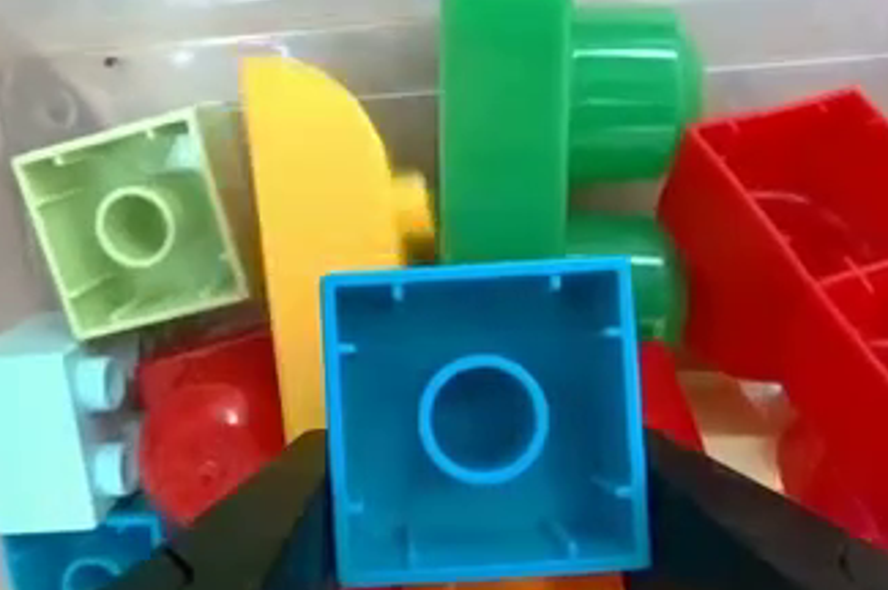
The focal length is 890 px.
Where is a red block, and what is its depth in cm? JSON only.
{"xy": [870, 301], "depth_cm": 12.0}
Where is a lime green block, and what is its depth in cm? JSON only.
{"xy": [118, 189], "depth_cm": 14.8}
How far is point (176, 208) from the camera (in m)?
0.146
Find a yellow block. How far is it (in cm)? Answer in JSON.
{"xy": [342, 211], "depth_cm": 13.2}
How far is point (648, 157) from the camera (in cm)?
13.6
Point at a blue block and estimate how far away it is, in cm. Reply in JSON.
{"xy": [482, 353], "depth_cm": 9.6}
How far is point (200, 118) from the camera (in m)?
0.144
